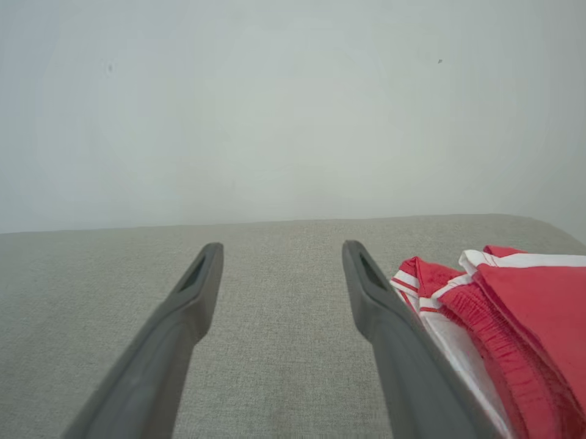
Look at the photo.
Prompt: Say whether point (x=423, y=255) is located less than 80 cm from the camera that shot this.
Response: yes

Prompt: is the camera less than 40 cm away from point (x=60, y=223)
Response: no

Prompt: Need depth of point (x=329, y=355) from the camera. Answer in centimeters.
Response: 22.1 cm

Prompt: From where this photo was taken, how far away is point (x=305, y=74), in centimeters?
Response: 53.0 cm

